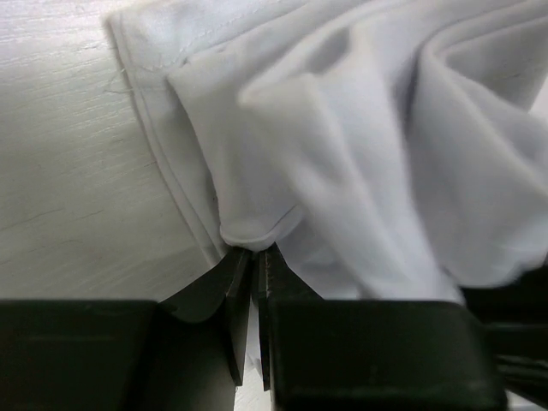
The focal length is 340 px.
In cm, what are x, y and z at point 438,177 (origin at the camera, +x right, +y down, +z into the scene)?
(9.3, -1.7, 18.2)

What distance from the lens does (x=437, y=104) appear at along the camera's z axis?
0.564ft

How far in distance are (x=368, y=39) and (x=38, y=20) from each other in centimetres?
12.9

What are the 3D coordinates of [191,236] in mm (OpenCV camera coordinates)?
(-30, 11, 134)

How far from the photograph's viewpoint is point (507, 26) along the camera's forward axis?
0.615 feet

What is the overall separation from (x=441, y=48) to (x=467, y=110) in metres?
0.037

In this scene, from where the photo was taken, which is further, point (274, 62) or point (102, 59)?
point (274, 62)

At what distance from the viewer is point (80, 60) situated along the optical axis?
0.288 feet

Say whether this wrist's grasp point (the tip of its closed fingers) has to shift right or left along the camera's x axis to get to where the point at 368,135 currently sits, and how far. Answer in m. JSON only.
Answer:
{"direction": "right", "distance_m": 0.051}

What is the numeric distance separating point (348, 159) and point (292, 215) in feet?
0.115

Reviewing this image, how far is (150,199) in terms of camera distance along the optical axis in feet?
0.378

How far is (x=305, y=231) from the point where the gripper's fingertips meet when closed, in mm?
30

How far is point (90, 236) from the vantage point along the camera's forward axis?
4.11 inches

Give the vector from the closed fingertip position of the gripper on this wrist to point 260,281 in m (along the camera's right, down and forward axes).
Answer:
(0.003, 0.004, -0.054)

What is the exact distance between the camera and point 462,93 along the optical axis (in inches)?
6.67

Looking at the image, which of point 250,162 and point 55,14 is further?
point 250,162

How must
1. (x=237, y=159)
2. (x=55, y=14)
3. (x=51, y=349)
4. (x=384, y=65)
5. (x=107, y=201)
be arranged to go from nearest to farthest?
(x=51, y=349), (x=55, y=14), (x=107, y=201), (x=237, y=159), (x=384, y=65)

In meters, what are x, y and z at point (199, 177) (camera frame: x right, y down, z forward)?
(-0.027, -0.012, 0.131)

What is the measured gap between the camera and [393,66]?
6.53 inches

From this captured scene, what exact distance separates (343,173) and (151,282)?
0.300 feet

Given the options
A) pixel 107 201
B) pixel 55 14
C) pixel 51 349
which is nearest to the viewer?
pixel 51 349

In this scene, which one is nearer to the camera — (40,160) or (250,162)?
(40,160)

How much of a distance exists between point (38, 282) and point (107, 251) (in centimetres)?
2.1

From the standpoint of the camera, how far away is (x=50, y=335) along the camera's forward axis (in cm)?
3.2

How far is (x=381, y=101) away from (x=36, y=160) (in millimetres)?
138

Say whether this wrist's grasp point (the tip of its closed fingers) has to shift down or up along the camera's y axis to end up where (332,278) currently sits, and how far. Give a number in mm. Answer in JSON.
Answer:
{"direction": "down", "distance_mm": 19}

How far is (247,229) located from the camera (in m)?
0.145
